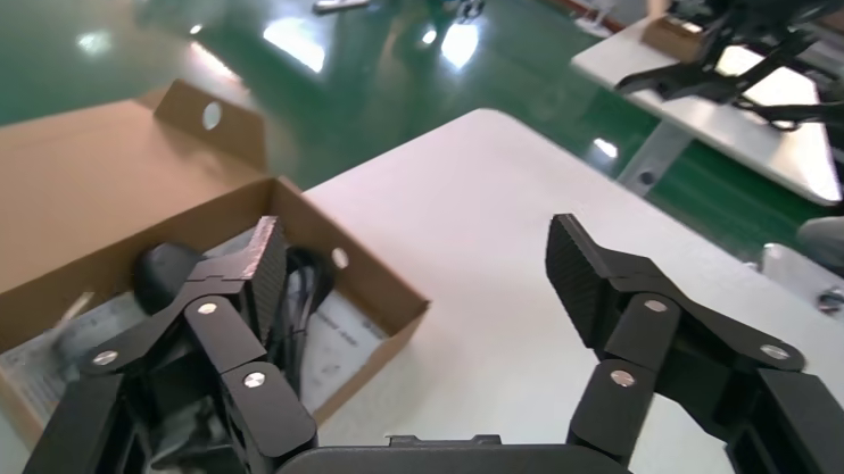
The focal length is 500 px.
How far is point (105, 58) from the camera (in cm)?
193.0
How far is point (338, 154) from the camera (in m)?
1.889
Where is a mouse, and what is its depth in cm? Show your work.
Position in the image: (165, 271)
Edge pixels: (138, 299), (181, 244)
Apparent size = sqrt((181 - 138)**2 + (299 - 244)**2) = 70 px
Actual size ~ 4.9 cm
Distance from the camera = focal length * actual size / apparent size = 500 * 4.9 / 70 = 35.0 cm
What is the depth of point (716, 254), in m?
0.658
